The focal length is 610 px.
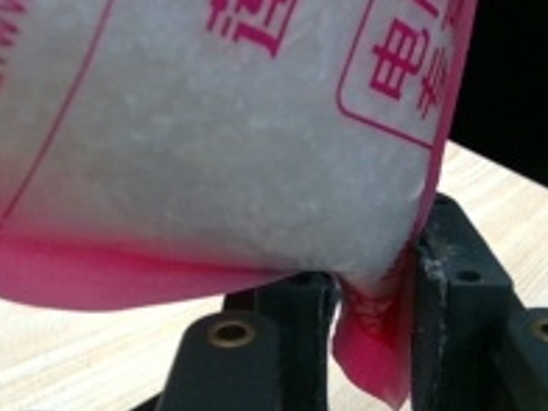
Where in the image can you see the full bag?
(104, 68)

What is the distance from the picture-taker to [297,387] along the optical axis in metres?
0.081

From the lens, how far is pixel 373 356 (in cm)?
9.1

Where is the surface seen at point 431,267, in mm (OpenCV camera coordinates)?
(21, 8, 81)

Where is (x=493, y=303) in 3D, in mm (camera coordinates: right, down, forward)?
(28, 12, 76)

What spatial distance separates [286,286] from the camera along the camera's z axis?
7.8 cm

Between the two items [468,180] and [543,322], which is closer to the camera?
[543,322]

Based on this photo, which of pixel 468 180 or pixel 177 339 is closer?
pixel 177 339

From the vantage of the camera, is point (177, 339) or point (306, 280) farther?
point (177, 339)

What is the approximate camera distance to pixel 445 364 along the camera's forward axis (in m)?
0.078

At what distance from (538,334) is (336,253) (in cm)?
2.7

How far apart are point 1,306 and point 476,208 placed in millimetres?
215

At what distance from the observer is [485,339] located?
77 mm

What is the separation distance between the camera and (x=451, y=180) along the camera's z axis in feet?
1.048

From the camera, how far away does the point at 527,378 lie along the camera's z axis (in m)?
0.066

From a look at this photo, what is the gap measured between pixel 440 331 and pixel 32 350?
0.132 m

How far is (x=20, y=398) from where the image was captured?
159 mm
